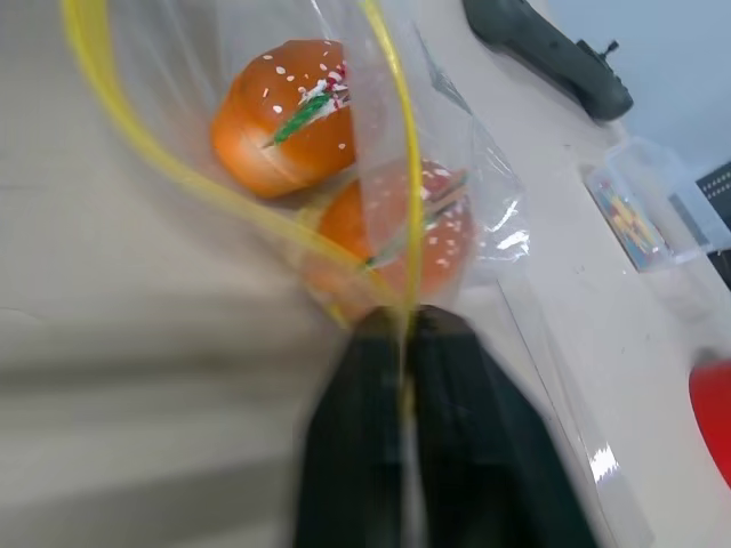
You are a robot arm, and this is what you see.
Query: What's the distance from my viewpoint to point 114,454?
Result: About 94 mm
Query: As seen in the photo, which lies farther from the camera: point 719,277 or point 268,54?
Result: Point 719,277
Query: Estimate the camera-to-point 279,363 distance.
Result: About 127 mm
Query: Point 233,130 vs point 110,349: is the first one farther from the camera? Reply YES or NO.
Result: YES
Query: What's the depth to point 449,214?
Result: About 136 mm
